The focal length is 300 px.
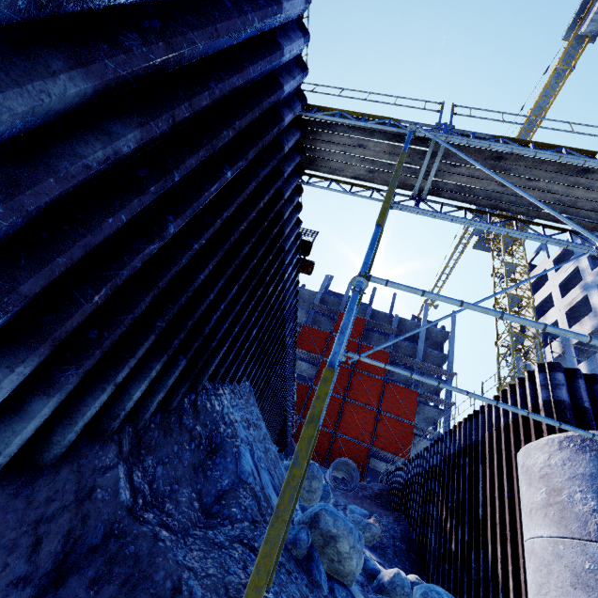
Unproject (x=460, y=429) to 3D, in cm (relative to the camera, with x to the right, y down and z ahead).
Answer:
(702, 567, 1314)

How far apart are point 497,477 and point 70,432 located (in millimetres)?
11433

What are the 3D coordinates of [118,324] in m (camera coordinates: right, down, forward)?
(-1.85, 0.27, 3.10)

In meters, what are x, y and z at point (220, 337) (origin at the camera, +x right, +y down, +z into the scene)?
(-1.52, 0.73, 5.81)

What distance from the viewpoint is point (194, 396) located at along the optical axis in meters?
5.15

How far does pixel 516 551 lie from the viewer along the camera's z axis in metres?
7.81

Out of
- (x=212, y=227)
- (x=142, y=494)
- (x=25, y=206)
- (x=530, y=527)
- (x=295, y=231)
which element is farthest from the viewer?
(x=295, y=231)

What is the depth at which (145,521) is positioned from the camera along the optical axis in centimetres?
306

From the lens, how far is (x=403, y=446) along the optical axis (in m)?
31.4

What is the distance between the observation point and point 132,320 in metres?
3.23

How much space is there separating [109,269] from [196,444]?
9.94 feet

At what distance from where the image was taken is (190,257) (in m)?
3.90

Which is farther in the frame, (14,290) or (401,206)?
(401,206)

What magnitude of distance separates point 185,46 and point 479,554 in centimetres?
1379

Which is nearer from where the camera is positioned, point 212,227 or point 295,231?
point 212,227

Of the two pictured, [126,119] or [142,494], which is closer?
[126,119]

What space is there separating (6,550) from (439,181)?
7.91m

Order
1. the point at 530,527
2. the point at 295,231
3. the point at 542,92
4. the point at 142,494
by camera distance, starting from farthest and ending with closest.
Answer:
the point at 542,92 → the point at 295,231 → the point at 530,527 → the point at 142,494

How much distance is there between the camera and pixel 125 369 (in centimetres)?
337

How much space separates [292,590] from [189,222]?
14.7ft

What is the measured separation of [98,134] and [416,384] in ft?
134

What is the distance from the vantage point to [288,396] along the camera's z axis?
15.9 metres

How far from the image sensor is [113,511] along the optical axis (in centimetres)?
290
